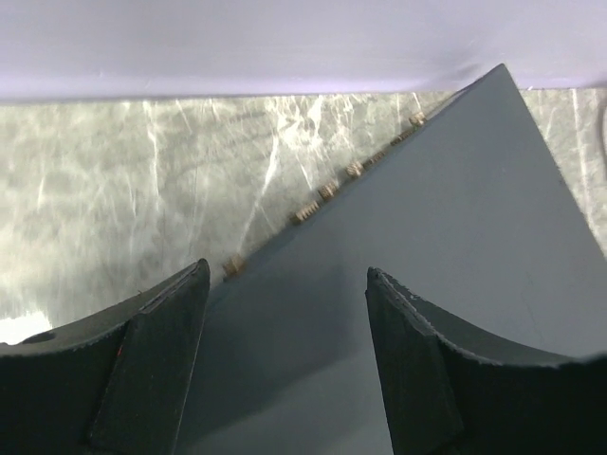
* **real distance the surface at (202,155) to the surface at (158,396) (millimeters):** 131
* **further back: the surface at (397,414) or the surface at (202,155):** surface at (202,155)
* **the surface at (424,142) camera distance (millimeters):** 207
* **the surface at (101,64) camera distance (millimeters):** 172
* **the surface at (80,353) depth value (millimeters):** 66
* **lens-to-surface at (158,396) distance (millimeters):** 101
